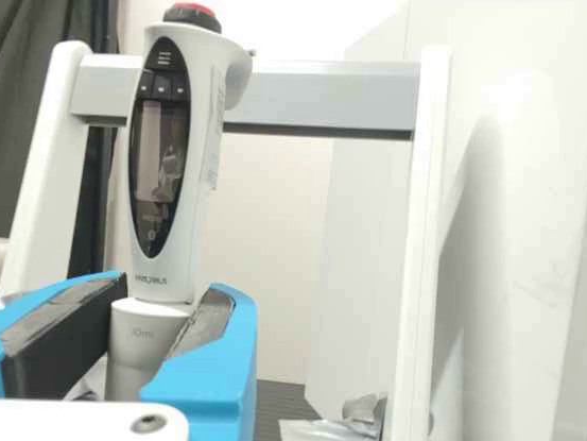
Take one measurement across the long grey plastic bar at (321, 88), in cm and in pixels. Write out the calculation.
True size ~ 5.0 cm
Edges: (320, 135), (323, 62)
Size in pixels = sqrt((323 - 320)**2 + (135 - 62)**2) = 73 px
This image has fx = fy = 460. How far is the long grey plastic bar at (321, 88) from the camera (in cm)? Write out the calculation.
Distance from the camera = focal length * true size / size in pixels = 460 * 5.0 / 73 = 31.5 cm
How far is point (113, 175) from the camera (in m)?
1.168
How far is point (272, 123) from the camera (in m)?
0.321
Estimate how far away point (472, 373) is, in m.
0.323
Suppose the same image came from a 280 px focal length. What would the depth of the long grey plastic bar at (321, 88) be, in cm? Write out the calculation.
Distance from the camera = focal length * true size / size in pixels = 280 * 5.0 / 73 = 19.2 cm
